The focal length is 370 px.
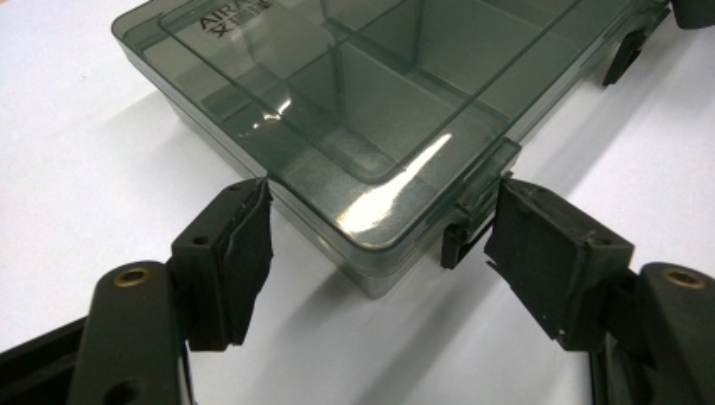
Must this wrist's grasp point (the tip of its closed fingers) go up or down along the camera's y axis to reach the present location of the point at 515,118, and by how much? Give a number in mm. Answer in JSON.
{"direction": "up", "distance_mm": 23}

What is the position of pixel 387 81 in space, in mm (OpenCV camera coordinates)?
(8, -33, 101)

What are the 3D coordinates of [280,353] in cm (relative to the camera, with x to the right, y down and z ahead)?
(-2.4, 4.7, 11.4)

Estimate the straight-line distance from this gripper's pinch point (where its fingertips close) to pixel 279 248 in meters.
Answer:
0.05

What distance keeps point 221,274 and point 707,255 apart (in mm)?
155

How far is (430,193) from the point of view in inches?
3.29

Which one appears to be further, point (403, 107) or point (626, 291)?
point (403, 107)

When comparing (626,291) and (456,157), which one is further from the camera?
(456,157)

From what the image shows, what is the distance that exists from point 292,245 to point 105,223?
76 mm

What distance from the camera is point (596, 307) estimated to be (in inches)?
2.77

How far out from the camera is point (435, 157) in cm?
8.7

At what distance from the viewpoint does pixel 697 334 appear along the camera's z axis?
5.2 centimetres

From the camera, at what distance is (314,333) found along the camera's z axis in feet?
0.38

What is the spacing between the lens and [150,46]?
0.13 m

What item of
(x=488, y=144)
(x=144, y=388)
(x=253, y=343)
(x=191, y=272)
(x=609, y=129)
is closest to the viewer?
(x=144, y=388)

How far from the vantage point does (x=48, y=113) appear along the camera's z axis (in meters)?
0.18

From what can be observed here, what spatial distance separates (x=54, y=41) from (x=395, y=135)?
0.23 meters

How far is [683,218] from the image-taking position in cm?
13.1

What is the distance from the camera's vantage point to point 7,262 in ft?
0.45

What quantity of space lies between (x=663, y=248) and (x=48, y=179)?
242 mm

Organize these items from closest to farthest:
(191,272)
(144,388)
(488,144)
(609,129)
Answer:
(144,388)
(191,272)
(488,144)
(609,129)

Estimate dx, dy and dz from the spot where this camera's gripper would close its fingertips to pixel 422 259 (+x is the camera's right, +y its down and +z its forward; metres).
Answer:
(0.013, 0.018, 0.016)

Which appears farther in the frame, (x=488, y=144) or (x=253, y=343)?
(x=253, y=343)

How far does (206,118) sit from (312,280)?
0.203 feet

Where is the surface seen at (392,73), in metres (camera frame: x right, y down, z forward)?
(0.010, -0.036, 0.102)

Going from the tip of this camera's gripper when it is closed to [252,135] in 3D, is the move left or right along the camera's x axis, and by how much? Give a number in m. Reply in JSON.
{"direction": "left", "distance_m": 0.037}

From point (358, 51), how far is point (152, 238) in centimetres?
10.2
